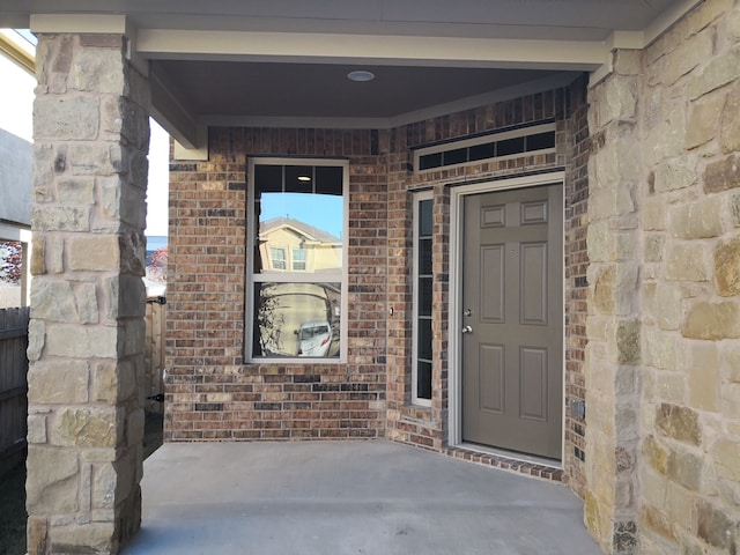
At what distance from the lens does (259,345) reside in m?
5.46

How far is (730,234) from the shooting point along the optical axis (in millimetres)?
2412

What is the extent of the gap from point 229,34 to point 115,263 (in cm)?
139

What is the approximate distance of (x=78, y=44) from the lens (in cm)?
302

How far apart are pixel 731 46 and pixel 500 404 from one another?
3.03 m

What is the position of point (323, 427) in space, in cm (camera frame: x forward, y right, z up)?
(523, -43, -138)

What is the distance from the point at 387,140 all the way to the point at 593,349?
2.87 metres

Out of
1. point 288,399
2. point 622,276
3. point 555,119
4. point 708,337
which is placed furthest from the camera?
point 288,399

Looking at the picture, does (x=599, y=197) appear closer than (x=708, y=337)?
No

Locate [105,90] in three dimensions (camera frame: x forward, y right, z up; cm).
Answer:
(302, -141, 99)

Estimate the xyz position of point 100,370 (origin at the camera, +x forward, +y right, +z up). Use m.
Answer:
(2.97, -1.42, -0.49)

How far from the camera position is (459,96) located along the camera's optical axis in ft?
15.3

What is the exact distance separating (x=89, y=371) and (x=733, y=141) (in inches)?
128

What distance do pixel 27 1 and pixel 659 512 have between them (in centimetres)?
409

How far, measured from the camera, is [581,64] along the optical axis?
318 centimetres

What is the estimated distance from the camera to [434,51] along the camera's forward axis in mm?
3154

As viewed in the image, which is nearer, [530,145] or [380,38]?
[380,38]

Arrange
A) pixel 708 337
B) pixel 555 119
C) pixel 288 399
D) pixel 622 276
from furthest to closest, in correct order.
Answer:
pixel 288 399 → pixel 555 119 → pixel 622 276 → pixel 708 337

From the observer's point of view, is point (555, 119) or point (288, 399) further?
point (288, 399)

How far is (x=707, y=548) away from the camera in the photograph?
248 centimetres

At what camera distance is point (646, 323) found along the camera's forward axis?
2.99m

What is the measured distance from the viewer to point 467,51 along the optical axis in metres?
3.16

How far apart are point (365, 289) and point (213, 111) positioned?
84.1 inches
